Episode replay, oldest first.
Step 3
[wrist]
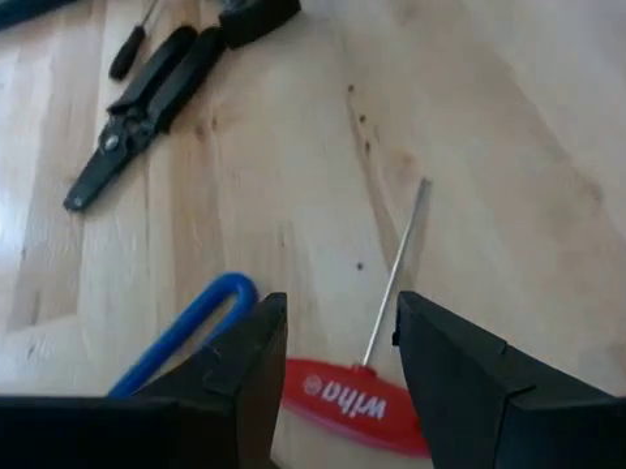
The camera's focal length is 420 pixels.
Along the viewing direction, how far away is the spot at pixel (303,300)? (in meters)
0.198 meters
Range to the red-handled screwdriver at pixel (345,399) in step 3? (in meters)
0.160 meters
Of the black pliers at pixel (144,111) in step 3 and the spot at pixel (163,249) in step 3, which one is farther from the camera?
the black pliers at pixel (144,111) in step 3
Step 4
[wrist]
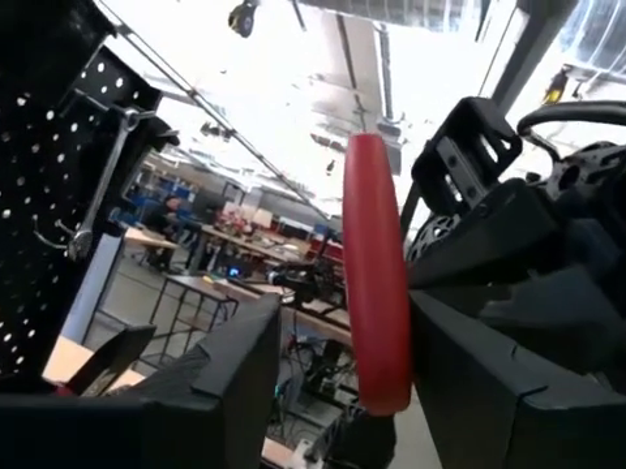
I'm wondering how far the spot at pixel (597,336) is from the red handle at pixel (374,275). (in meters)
0.092 meters
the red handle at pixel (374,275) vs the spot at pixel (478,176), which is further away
the spot at pixel (478,176)
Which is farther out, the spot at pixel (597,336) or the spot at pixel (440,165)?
the spot at pixel (440,165)
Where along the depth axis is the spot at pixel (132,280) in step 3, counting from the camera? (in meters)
0.226 meters
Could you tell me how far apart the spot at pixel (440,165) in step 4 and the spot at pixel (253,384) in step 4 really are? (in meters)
0.177 meters
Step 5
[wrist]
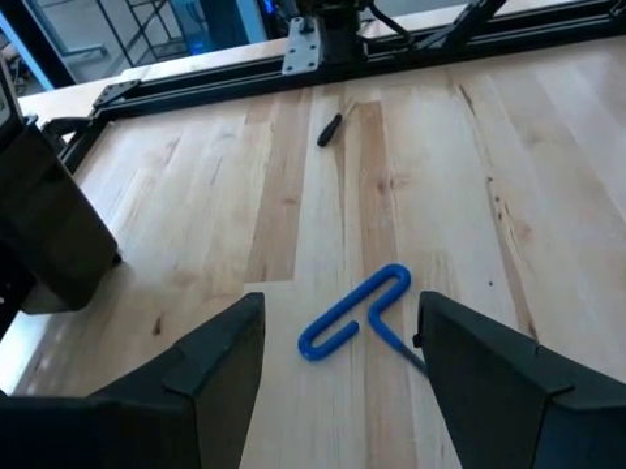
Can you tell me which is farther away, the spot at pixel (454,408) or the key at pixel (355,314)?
the key at pixel (355,314)
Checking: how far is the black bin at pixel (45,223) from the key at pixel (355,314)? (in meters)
0.237 meters
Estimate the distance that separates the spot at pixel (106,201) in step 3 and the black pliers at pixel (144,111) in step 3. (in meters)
0.067 meters
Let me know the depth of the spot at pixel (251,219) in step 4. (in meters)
5.247 meters
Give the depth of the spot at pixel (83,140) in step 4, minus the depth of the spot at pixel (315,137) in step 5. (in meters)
-0.169 meters
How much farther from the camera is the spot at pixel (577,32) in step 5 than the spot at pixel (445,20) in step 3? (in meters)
0.239 meters
